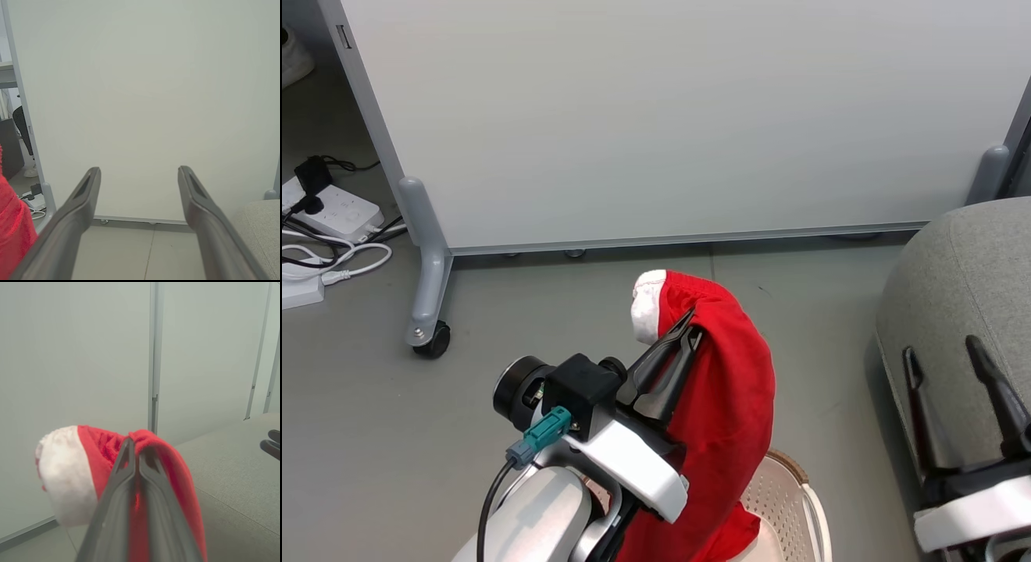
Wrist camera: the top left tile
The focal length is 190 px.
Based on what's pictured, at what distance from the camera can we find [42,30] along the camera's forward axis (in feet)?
2.12

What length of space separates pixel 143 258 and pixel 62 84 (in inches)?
28.25

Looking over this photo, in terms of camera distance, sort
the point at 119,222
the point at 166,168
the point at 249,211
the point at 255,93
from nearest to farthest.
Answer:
the point at 249,211, the point at 255,93, the point at 166,168, the point at 119,222

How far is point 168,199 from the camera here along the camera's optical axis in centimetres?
78.5

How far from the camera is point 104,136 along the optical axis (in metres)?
0.74

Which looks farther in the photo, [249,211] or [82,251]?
[82,251]

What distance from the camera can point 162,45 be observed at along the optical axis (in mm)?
615

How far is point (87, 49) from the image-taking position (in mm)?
649

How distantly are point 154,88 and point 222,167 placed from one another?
37.6 cm

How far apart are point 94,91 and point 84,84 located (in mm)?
43

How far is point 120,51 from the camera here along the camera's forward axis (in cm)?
63.7

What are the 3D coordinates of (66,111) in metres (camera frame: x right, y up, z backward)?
(-0.283, 0.108, -0.733)

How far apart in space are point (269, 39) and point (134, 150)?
0.56m

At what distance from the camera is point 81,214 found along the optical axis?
0.08m

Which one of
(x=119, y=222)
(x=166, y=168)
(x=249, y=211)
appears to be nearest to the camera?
(x=249, y=211)

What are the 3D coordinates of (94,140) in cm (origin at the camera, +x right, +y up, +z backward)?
(-18.1, -0.1, -75.4)

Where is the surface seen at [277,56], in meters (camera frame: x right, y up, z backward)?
(0.416, 0.253, -0.582)

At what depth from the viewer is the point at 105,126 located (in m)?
0.73

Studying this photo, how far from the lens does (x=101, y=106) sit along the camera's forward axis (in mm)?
707

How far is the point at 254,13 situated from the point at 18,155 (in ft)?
6.07

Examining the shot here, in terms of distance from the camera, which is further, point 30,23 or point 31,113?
point 31,113

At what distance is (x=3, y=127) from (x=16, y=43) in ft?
3.29

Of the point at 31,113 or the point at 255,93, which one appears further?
the point at 31,113
